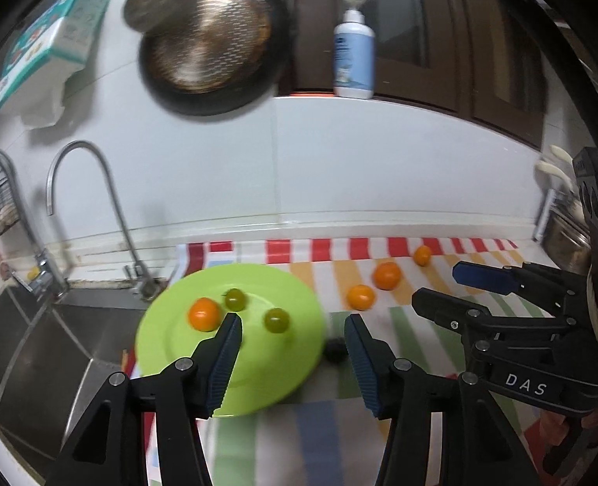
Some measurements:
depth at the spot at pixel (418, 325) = 25.9cm
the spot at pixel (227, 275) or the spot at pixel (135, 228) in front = the spot at pixel (227, 275)
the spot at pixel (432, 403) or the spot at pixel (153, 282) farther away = the spot at pixel (153, 282)
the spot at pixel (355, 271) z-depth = 35.7cm
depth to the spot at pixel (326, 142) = 33.5cm
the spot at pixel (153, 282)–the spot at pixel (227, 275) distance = 13.6cm
